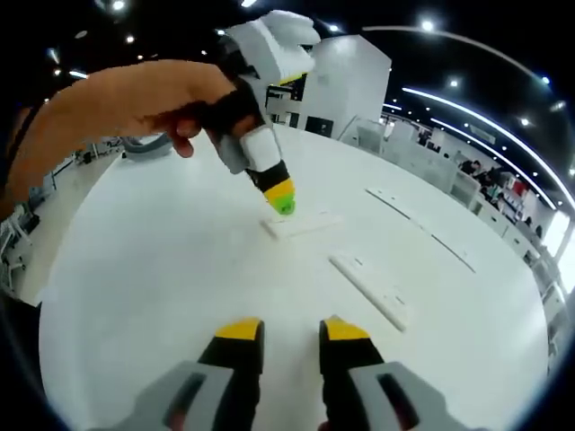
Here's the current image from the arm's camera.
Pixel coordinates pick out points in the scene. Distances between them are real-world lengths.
Operator: What distance is there between the point at (439, 145) and the point at (413, 356)? Reply in plain English.
Robot: The distance is about 7129 millimetres.
Operator: What distance is there between the point at (269, 127) and the point at (358, 323)? Reply in plain English.
Robot: The distance is about 166 millimetres.
Operator: What distance is there between the point at (288, 290) and the point at (311, 253)? Reply in plain English.
Robot: The distance is about 58 millimetres.
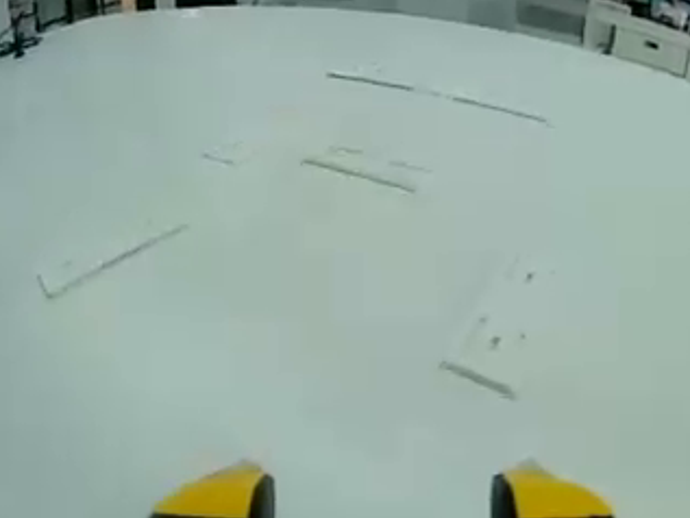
Operator: What distance is there between the point at (59, 262) and the point at (647, 342)? Reply in plain English.
Robot: The distance is about 379 millimetres.
Operator: What distance is there between the point at (249, 475) and the point at (183, 379)? Reply in plain English.
Robot: The distance is about 122 millimetres.
Operator: What distance is there between the point at (133, 229) and the point at (125, 138)? Reply in plain English.
Robot: The distance is about 192 millimetres.
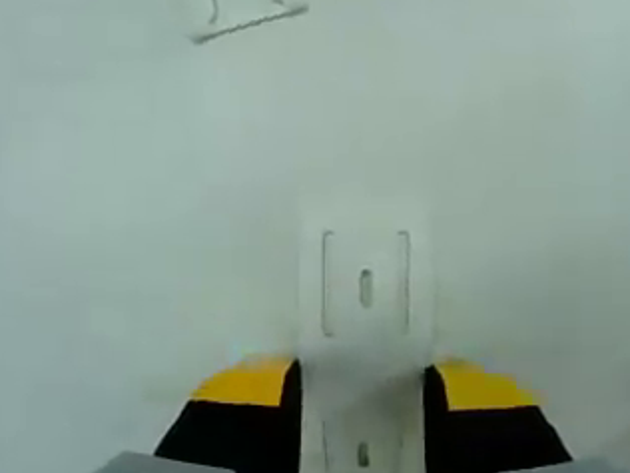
Operator: What distance is there between the point at (80, 44) and the point at (220, 188)? Reply in plain English.
Robot: The distance is about 85 millimetres.
Operator: What distance is there between the point at (337, 88) and the point at (20, 294)? Reply in plain English.
Robot: The distance is about 153 millimetres.
Operator: What distance is there between the point at (347, 130) and the point at (162, 286)? Reply in plain English.
Robot: The distance is about 81 millimetres.
